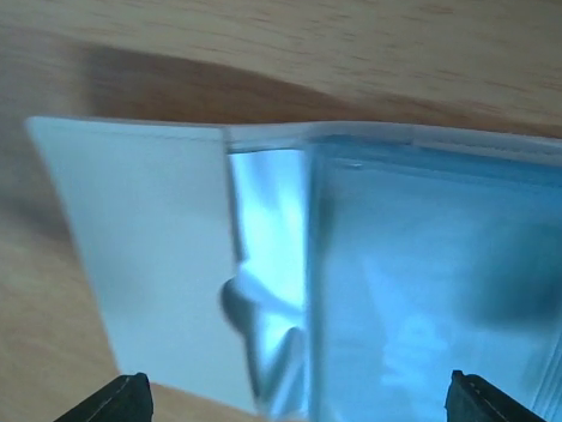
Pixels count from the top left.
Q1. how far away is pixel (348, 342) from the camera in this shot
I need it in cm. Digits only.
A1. 11.9

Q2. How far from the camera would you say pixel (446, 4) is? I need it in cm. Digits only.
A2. 9.1

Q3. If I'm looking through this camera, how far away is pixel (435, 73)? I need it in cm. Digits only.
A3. 9.7

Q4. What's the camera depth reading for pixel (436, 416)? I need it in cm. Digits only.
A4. 11.8

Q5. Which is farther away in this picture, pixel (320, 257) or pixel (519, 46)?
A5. pixel (320, 257)

